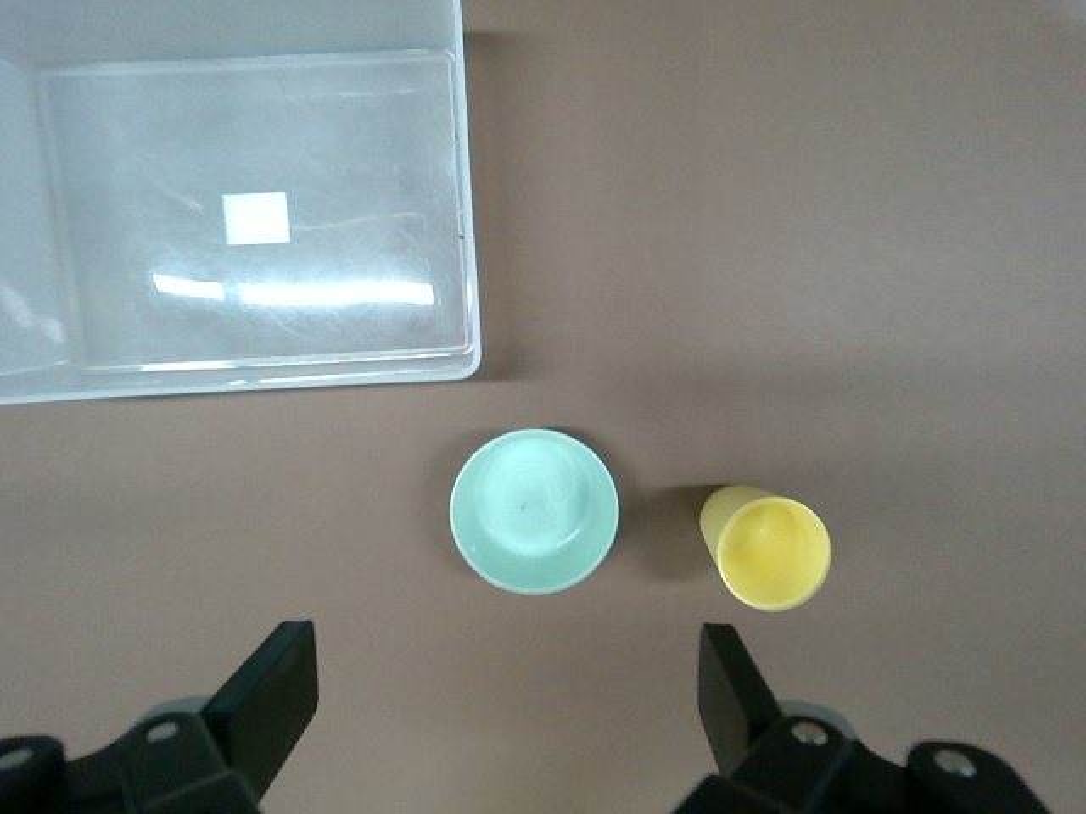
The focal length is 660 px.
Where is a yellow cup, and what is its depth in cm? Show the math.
Position in the image: (767, 541)
Edges: (744, 600), (779, 497)
Span in the image = sqrt((779 - 744)**2 + (600 - 497)**2) = 109 px
Real span ~ 7.7 cm
Distance from the camera = focal length * real span / span in the image = 660 * 7.7 / 109 = 46.6 cm
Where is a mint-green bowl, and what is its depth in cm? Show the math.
Position in the image: (533, 504)
Edges: (450, 512), (618, 512)
Span in the image = 618 - 450 = 168 px
Real span ~ 12.2 cm
Distance from the camera = focal length * real span / span in the image = 660 * 12.2 / 168 = 47.9 cm
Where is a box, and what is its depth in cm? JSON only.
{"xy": [235, 182], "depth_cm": 47.2}
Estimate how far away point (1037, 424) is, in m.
0.51
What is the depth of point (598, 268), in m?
0.49
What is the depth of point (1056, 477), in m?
0.52
